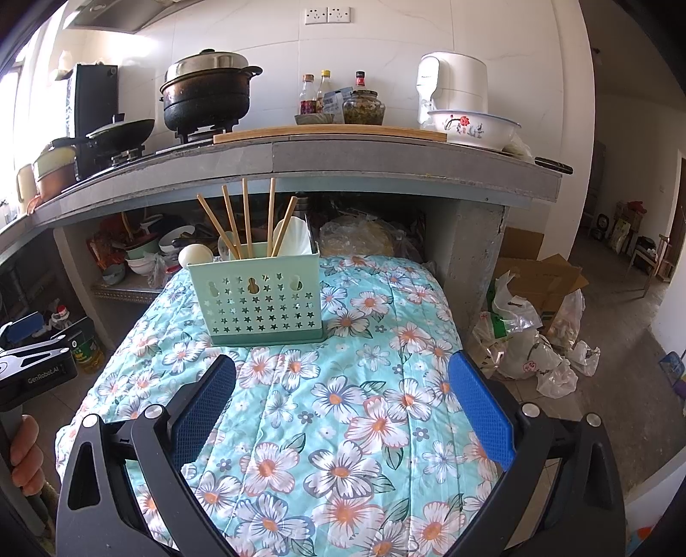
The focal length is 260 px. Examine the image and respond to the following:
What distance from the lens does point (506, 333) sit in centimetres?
66.6

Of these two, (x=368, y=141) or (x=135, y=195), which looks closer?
(x=368, y=141)

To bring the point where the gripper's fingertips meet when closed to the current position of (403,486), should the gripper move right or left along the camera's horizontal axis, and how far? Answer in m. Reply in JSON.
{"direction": "right", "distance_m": 0.064}

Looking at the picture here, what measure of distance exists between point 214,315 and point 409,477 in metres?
0.33

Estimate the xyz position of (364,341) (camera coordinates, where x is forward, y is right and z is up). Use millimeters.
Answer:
(379, 35, -86)

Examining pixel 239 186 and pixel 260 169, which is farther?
pixel 239 186

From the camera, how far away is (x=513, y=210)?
99.9 centimetres

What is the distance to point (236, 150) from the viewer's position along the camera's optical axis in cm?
41.9

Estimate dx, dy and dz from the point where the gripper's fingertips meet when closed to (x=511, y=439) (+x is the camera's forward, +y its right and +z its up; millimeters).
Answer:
(-74, 49, -9)

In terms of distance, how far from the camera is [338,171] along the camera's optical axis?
438 mm

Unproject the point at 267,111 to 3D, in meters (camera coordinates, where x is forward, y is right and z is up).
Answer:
(0.834, -0.279, 0.661)

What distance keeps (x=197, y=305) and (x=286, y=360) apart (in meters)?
0.23

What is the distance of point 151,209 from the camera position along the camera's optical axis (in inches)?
41.60

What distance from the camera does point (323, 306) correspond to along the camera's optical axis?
1.502 ft

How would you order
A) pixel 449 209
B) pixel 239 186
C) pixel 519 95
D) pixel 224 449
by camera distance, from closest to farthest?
pixel 224 449 < pixel 239 186 < pixel 449 209 < pixel 519 95

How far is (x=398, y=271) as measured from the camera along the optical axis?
21.98 inches

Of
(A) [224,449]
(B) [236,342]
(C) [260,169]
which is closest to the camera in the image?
(A) [224,449]

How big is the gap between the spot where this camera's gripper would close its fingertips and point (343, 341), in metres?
0.26

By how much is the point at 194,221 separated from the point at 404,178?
860mm

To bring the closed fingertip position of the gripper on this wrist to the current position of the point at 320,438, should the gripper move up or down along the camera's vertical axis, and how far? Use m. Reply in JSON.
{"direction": "down", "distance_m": 0.138}

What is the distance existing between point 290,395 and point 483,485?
25.9 centimetres

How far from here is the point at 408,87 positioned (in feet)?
2.50

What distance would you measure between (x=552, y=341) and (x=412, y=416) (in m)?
1.19

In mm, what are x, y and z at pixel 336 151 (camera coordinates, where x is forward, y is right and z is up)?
(419, -7, 229)

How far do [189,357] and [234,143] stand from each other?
14.95 inches

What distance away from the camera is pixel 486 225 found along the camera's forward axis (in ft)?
1.73

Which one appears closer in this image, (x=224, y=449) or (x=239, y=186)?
(x=224, y=449)
